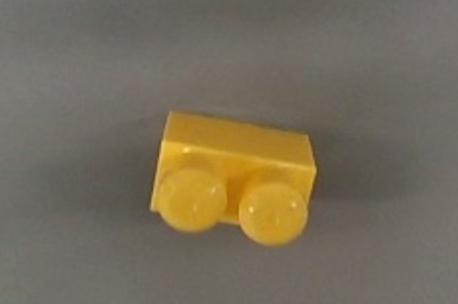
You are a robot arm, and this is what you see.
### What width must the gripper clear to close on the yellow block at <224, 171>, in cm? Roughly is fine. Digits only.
4

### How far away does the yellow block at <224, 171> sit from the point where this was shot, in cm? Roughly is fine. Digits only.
30

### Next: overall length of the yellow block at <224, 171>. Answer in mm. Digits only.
60

